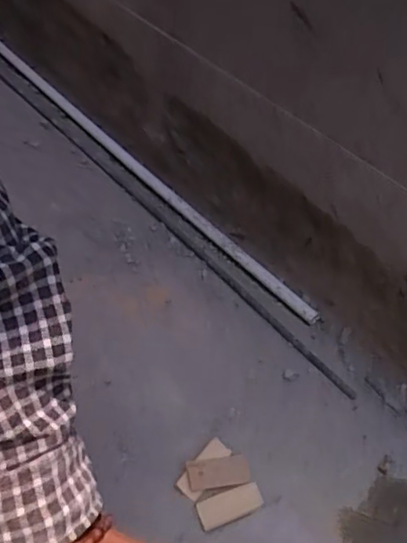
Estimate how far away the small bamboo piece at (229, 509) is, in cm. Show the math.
Edges: (198, 518), (260, 492)
Actual span ≈ 6.1 cm
Span in pixels = sqrt((260 - 198)^2 + (518 - 492)^2) = 67 px
Focal length ≈ 560 px
Distance = focal length * actual span / span in pixels = 560 * 6.1 / 67 = 51.0 cm
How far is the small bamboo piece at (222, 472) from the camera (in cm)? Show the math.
Edges: (187, 476), (249, 467)
Actual span ≈ 6.0 cm
Span in pixels = sqrt((249 - 187)^2 + (476 - 467)^2) = 63 px
Distance = focal length * actual span / span in pixels = 560 * 6.0 / 63 = 53.3 cm
